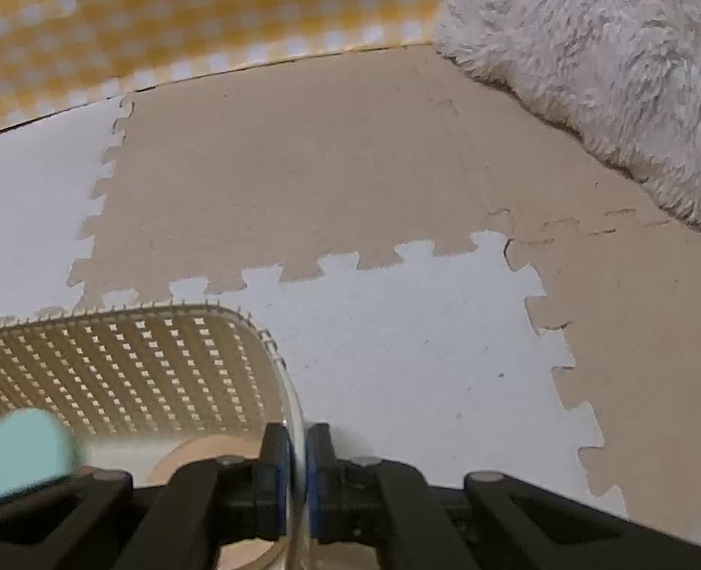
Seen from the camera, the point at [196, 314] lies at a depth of 7 in.
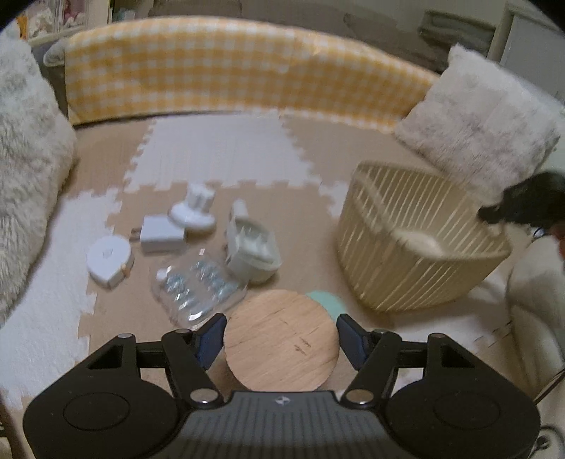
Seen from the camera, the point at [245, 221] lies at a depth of 10 in.
